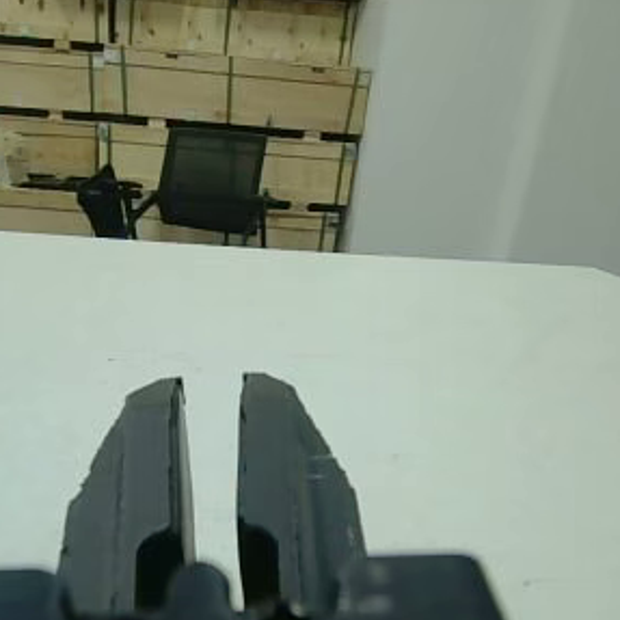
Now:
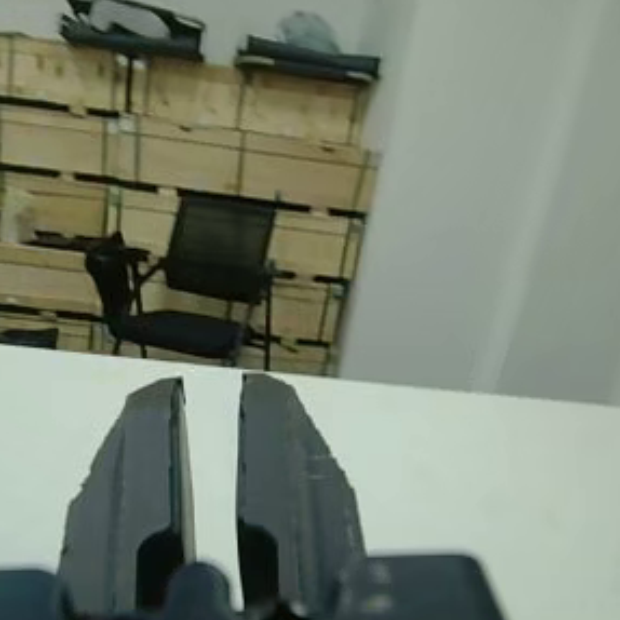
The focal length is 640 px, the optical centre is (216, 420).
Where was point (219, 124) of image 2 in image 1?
[206, 50]
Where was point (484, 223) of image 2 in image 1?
[479, 138]
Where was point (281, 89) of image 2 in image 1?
[268, 10]
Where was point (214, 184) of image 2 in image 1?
[204, 113]
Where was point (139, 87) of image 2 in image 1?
[122, 16]
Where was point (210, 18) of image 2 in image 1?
out of view
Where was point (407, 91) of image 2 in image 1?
[395, 5]
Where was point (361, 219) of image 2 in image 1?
[355, 142]
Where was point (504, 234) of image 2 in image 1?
[499, 148]
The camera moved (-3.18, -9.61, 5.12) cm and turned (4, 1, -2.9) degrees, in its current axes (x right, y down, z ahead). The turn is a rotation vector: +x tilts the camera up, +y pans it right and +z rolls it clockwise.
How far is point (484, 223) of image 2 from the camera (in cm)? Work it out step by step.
Same point in image 1: (479, 138)
Lens distortion: small
Corrected for the turn = (479, 138) rotated by (-4, -1, 2.9) degrees = (472, 204)
Shift in y = 204 - 223 = -19 px
Pixels from centre = 204 - 420 = -216 px
Depth = (focal length * move down - pixels from centre * move ahead) / shift = (640 * (-9.61) - (-216) * 5.12) / (-19) = (-6150.4 - (-1105.92)) / (-19) = -5044.48 / (-19) = 265.5 cm
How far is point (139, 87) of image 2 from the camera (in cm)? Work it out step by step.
Same point in image 1: (122, 16)
Lens distortion: small
Corrected for the turn = (122, 16) rotated by (-4, -1, 2.9) degrees = (133, 71)
Shift in y = 71 - 87 = -16 px
Pixels from centre = 71 - 420 = -349 px
Depth = (focal length * move down - pixels from centre * move ahead) / shift = (640 * (-9.61) - (-349) * 5.12) / (-16) = (-6150.4 - (-1786.88)) / (-16) = -4363.52 / (-16) = 272.7 cm
